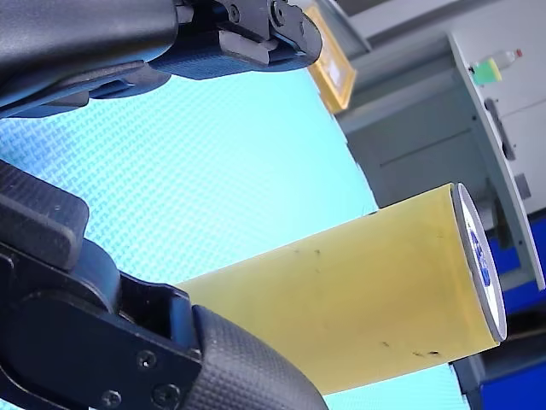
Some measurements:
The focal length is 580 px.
Input: what is distance of the spot at (346, 212) to the camera
Roughly is fine. Tell me briefly.
Output: Looks like 51 cm.
Input: At what distance from the camera does the spot at (293, 282) appear? Roughly is fine. Tell me briefly.
Output: Roughly 17 cm.
Input: Check if the spot at (475, 22) is closer to camera than the can seen at (358, 291). Answer yes or no.
Output: no
Input: Depth estimate for the spot at (459, 200), please. Roughly is fine. Tell me briefly.
Output: Maybe 15 cm.
Input: Find the distance between the spot at (462, 34) and the camera. Roughly is fine. Tell me briefly.
Output: I'd say 209 cm.
Input: How far from the camera would you say the spot at (344, 116) is? Roughly is fine. Tell me briefly.
Output: Depth: 166 cm.
Input: what depth is the spot at (212, 256) at
Roughly is fine. Tell me briefly.
Output: Close to 31 cm.
